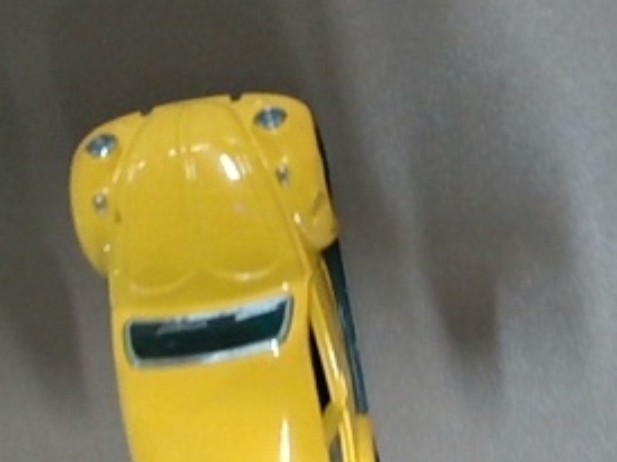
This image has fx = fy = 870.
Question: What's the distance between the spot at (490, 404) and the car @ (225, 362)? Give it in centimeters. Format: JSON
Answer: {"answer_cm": 6.8}

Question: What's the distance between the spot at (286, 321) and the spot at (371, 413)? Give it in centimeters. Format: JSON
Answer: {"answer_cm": 5.3}

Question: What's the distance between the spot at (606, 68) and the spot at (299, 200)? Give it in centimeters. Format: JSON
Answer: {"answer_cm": 6.7}

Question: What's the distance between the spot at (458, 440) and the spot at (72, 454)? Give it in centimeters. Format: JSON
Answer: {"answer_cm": 8.1}

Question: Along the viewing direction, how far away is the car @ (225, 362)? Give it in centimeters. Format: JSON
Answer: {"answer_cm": 14.1}

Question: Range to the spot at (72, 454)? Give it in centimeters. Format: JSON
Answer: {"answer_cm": 19.0}

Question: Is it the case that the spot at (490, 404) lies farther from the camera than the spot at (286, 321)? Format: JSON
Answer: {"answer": true}

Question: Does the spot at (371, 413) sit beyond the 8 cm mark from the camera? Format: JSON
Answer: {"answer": true}

